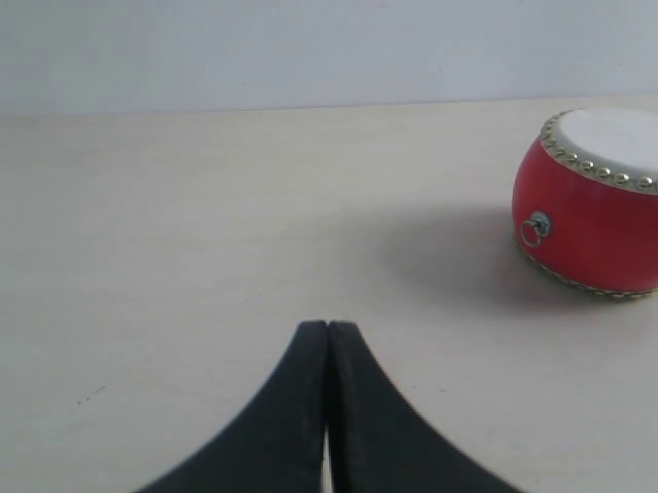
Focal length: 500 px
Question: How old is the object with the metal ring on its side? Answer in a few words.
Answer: Can't tell from the photo.

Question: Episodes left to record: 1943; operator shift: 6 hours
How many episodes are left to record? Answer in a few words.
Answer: 1943 episodes

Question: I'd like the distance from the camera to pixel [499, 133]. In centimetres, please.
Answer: 59.3

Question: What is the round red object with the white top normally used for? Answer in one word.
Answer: Music

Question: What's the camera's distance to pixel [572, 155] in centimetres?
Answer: 33.5

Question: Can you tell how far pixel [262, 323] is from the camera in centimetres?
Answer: 34.7

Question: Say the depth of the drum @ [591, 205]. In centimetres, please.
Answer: 32.3

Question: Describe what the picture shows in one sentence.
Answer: A red drum with a white top and metal studs sits at the right of a pale, mostly empty tabletop, with a dark gripper reaching in from the bottom.

